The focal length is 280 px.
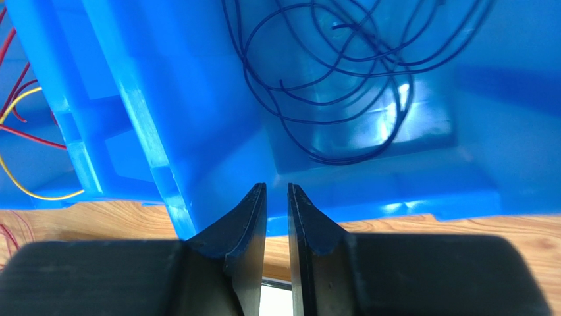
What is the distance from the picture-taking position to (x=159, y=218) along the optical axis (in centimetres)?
27.0

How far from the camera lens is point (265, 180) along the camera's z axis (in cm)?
19.5

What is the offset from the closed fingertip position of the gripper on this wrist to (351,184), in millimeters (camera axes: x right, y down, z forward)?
(48, 1, 33)

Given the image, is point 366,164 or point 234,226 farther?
point 366,164

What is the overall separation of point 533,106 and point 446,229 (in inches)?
4.74

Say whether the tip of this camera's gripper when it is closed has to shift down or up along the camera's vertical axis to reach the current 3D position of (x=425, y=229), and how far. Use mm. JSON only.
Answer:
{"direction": "down", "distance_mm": 38}

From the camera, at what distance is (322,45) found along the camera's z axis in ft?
0.595

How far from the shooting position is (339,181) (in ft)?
0.624

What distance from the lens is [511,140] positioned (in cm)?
13.0

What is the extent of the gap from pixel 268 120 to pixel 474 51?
0.130 metres

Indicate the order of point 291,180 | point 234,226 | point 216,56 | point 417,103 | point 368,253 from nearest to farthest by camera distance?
point 368,253 < point 234,226 < point 216,56 < point 417,103 < point 291,180

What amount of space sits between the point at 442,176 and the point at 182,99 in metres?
0.146

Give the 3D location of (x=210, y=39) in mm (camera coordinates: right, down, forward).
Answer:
(-37, -65, 157)

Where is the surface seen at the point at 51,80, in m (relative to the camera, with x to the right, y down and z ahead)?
(-0.087, -0.029, 0.107)

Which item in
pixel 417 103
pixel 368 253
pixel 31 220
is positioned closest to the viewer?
pixel 368 253

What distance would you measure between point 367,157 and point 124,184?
0.499 feet

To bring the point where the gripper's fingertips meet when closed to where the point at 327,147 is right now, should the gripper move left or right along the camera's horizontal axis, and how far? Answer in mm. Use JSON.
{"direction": "right", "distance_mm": 37}

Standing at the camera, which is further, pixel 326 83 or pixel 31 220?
pixel 31 220

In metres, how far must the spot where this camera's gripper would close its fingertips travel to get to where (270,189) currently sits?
0.053

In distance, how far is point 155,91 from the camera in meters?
0.107

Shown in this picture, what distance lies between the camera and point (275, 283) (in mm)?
241

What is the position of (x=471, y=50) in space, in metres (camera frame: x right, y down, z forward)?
(0.111, -0.060, 0.161)

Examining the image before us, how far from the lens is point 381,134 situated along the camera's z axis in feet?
0.635

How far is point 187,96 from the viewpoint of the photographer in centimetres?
12.6

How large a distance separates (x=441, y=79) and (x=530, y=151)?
2.79 inches

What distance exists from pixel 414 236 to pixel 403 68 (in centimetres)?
17.0

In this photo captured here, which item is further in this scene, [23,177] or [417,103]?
[23,177]
